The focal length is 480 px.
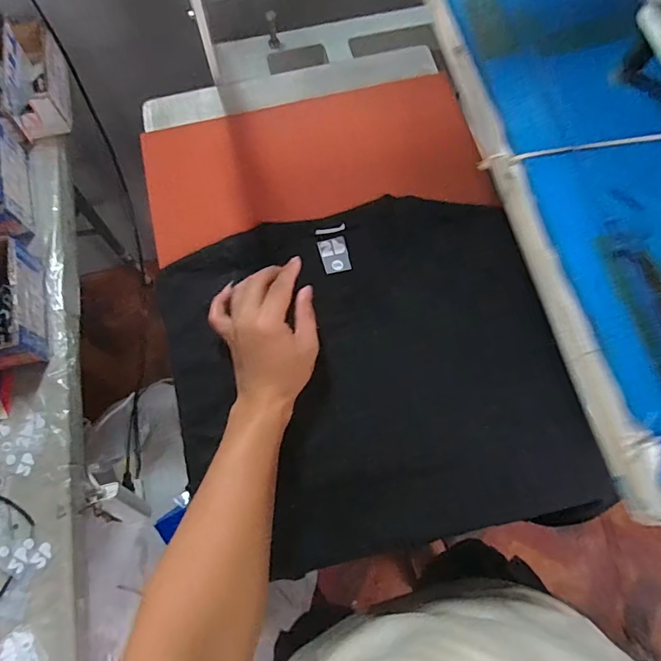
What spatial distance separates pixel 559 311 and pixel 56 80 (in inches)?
30.63

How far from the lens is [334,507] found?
47.0cm

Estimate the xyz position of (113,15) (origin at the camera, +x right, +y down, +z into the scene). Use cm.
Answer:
(-38.4, -55.4, 82.0)

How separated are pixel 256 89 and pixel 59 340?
442 millimetres

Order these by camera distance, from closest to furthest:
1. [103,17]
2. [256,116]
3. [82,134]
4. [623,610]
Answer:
1. [256,116]
2. [103,17]
3. [82,134]
4. [623,610]

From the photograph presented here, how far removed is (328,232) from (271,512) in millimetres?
295

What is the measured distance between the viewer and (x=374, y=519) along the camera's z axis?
48.0 centimetres

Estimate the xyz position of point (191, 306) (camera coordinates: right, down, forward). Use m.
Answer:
(-0.155, -0.026, 0.519)

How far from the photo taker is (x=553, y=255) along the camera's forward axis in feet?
1.37

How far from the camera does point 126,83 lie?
2.941 ft

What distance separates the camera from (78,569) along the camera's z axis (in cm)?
55.5

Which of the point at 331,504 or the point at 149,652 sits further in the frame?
the point at 331,504

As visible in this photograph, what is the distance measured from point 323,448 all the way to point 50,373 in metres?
0.41

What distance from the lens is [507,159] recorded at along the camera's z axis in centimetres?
45.0

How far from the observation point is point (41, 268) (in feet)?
2.16

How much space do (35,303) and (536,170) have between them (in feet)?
2.06

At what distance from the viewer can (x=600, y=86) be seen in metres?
0.47

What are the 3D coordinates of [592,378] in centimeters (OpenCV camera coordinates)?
(21.3, 3.9, 40.1)

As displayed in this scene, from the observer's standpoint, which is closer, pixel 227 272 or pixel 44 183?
pixel 227 272

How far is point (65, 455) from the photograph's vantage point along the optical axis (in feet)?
1.96

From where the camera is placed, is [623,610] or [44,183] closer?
[44,183]

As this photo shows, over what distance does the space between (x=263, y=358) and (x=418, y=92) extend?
411 millimetres

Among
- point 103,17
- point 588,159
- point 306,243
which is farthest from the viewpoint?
point 103,17
